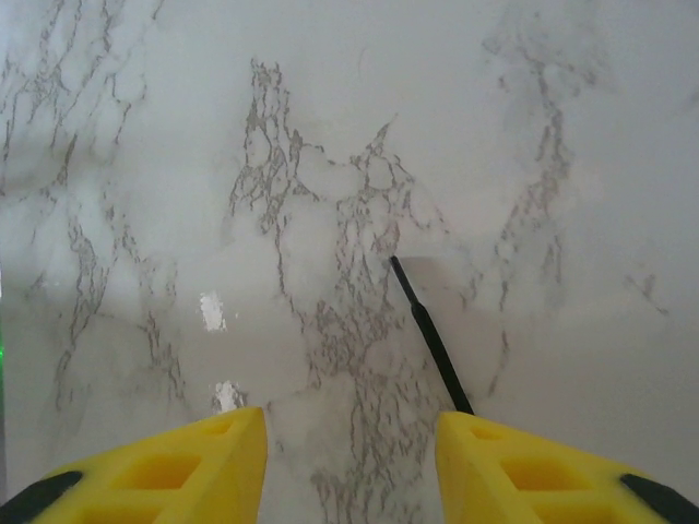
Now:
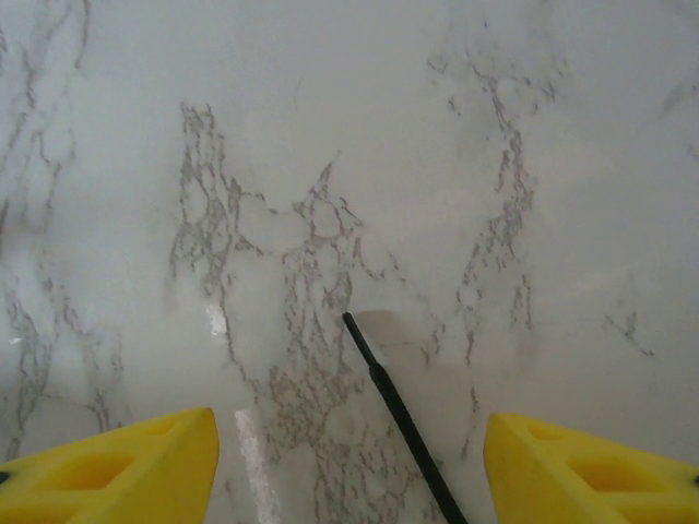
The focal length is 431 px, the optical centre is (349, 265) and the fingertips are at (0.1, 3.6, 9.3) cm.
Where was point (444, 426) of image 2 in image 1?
[476, 363]
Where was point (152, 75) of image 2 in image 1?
[225, 32]
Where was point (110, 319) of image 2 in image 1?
[168, 248]
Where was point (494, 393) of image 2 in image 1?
[522, 337]
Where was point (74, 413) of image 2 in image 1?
[126, 331]
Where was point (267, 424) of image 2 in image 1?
[310, 352]
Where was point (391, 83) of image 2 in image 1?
[448, 58]
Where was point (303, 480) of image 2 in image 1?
[341, 405]
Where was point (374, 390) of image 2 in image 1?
[414, 327]
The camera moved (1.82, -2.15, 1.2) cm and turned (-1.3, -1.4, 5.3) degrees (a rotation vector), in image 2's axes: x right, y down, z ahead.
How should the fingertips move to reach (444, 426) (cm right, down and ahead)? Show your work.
Match in image 1: (476, 363)
Lens distortion: small
Without the rotation = (476, 363) rotated by (1.3, 1.4, -5.3) degrees = (495, 341)
Disparity in y = 341 − 426 = -85 px
Pixels from centre = 341 − 265 = 76 px
Depth = (focal length × move down − pixels from centre × move ahead) ÷ disparity = (431 × (-2.15) − 76 × 1.2) ÷ (-85) = (-926.65 − 91.2) ÷ (-85) = -1017.85 ÷ (-85) = 12.0 cm
Right of the camera = (x − centre x) × depth ÷ focal length = (444 − 349) × 12.0 ÷ 431 = 2.6 cm
Down from the camera = (y − centre y) × depth ÷ focal length = (426 − 265) × 12.0 ÷ 431 = 4.5 cm
Offset = (right, down, depth) − fingertips = (2.6, 4.5, 12.0) − (0.1, 3.6, 9.3) = (2.5, 0.9, 2.7) cm
Would the fingertips close on that exact spot? no
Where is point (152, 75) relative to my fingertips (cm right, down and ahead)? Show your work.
Match in image 1: (225, 32)
Lens distortion: small
Without the rotation = (225, 32) rotated by (1.3, 1.4, -5.3) degrees = (213, 33)
Disparity in x = 213 − 152 = 61 px
Pixels from centre = 213 − 349 = -136 px
Depth = (focal length × move right − pixels from centre × move ahead) ÷ disparity = (431 × 1.82 − (-136) × 1.2) ÷ 61 = (784.42 − (-163.2)) ÷ 61 = 947.62 ÷ 61 = 15.5 cm
Right of the camera = (x − centre x) × depth ÷ focal length = (152 − 349) × 15.5 ÷ 431 = -7.1 cm
Down from the camera = (y − centre y) × depth ÷ focal length = (75 − 265) × 15.5 ÷ 431 = -6.8 cm
Offset = (right, down, depth) − fingertips = (-7.1, -6.8, 15.5) − (0.1, 3.6, 9.3) = (-7.2, -10.4, 6.2) cm
Would the fingertips close on that exact spot? no
